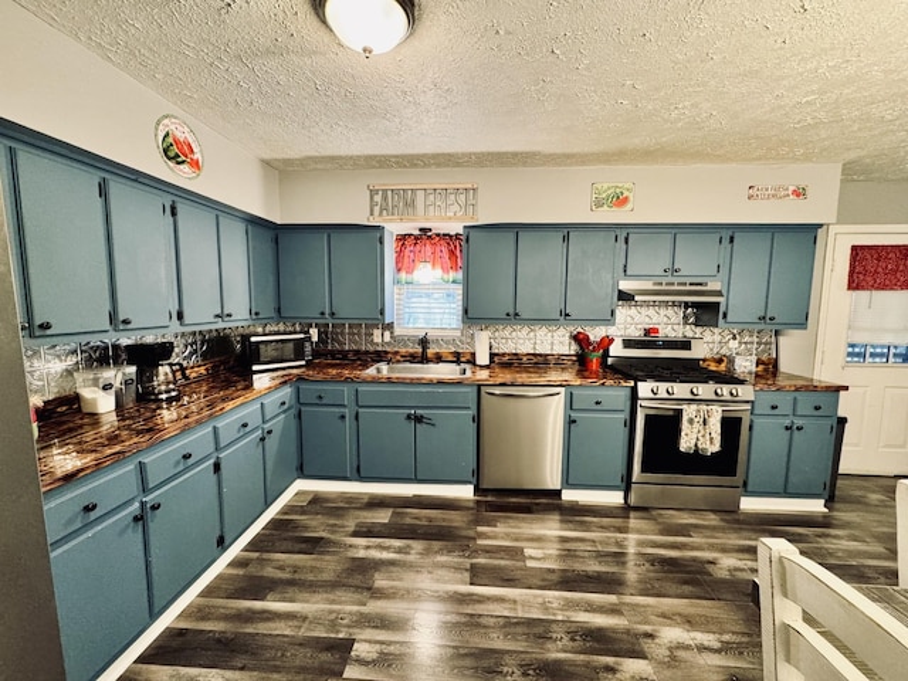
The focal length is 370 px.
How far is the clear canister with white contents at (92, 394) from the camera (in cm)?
190.5
